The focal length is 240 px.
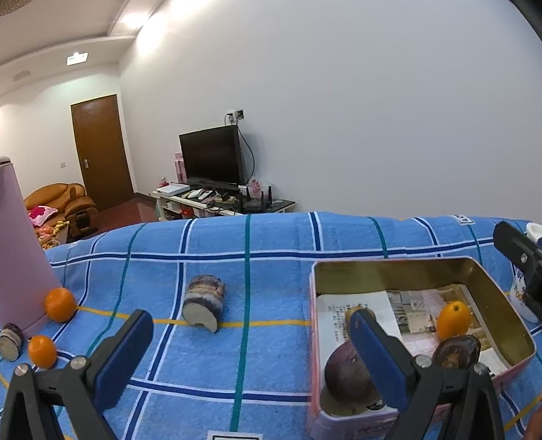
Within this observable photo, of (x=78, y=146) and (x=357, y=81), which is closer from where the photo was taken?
(x=357, y=81)

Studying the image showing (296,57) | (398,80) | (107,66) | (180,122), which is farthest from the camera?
(107,66)

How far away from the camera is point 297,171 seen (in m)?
1.49

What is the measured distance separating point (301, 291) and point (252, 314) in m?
0.06

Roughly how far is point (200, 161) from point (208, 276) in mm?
1868

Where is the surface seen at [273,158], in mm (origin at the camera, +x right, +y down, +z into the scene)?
(19, -420, 1589)

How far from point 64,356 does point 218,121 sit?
195.8 centimetres

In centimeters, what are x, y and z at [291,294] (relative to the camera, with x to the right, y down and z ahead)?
(2.2, 7.7, 23.7)

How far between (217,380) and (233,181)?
65.27 inches

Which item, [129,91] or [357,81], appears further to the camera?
[129,91]

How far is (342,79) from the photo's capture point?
3.547 ft

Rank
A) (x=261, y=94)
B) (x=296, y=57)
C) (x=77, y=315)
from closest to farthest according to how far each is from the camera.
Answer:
(x=77, y=315)
(x=296, y=57)
(x=261, y=94)

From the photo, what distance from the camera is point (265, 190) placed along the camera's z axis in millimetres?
1564

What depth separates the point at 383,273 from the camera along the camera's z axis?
0.22 metres

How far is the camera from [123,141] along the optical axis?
3568 millimetres

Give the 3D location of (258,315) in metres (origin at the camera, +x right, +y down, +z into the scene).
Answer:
(-0.012, 0.093, 0.218)

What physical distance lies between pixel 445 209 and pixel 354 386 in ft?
3.86

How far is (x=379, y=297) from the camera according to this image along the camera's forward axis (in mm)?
221

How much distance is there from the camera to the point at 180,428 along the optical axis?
0.346ft

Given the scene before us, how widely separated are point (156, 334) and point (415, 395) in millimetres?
222

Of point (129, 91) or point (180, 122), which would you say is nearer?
point (180, 122)

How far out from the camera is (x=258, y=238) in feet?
0.87

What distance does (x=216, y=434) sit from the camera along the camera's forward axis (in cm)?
10.4
